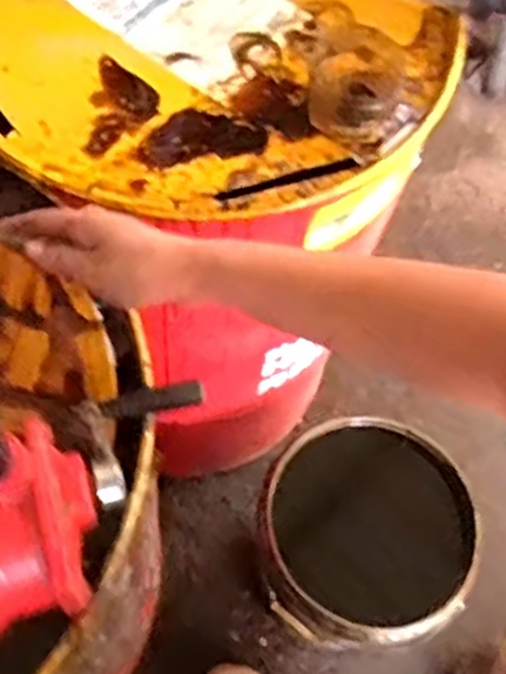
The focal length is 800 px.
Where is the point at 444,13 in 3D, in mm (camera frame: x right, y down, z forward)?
(202, -341, 843)

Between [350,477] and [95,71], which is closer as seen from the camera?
[95,71]

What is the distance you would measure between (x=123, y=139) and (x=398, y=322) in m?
0.411

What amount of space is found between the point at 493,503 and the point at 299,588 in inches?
19.76

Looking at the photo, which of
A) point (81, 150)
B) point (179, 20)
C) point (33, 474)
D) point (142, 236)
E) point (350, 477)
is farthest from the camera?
point (350, 477)

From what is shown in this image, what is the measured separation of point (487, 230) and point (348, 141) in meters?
1.043

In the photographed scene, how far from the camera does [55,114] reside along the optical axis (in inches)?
30.25

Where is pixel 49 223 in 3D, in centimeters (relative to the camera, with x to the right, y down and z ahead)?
(-13.6, -7.6, 53.5)

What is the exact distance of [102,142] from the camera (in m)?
0.759

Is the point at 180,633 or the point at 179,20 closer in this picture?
the point at 179,20

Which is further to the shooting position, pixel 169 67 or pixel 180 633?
pixel 180 633

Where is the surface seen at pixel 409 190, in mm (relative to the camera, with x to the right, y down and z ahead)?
(336, -315, 1726)

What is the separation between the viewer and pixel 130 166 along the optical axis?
0.754 meters

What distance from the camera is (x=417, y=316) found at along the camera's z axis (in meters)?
0.452

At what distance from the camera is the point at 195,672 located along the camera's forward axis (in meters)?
1.339

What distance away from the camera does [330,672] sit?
4.560 feet

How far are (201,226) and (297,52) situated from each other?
0.782 ft

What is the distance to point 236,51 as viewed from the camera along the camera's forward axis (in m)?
0.827

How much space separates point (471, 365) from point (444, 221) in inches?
53.29

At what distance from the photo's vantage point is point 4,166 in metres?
0.729

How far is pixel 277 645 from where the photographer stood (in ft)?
4.581

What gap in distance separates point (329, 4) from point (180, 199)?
30.5cm

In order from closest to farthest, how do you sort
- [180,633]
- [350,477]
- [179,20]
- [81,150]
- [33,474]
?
[33,474], [81,150], [179,20], [350,477], [180,633]
